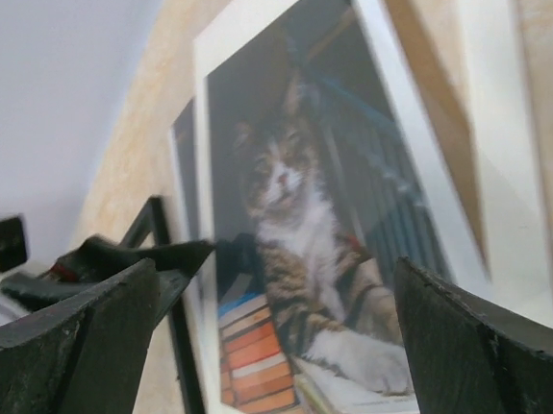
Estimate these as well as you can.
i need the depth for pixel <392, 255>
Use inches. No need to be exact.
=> About 9in.
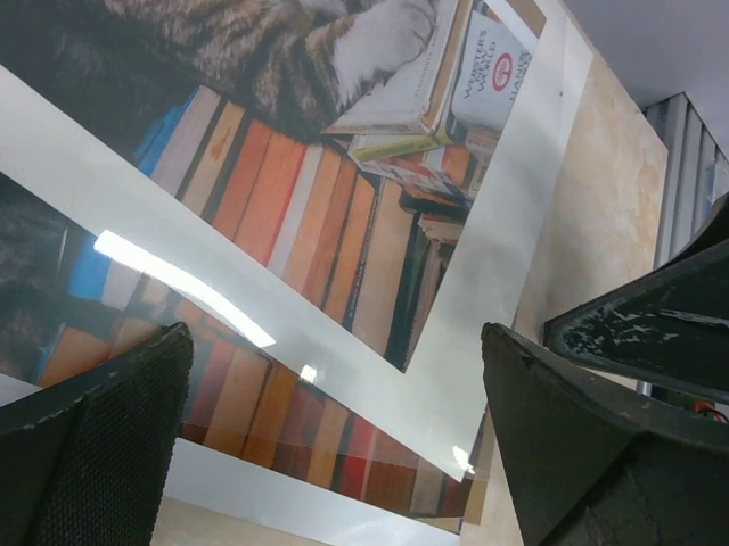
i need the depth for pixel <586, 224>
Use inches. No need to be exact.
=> About 12in.
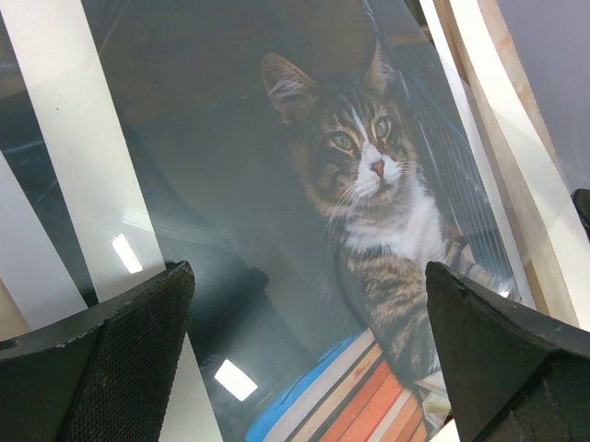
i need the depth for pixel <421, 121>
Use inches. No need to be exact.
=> About 10in.
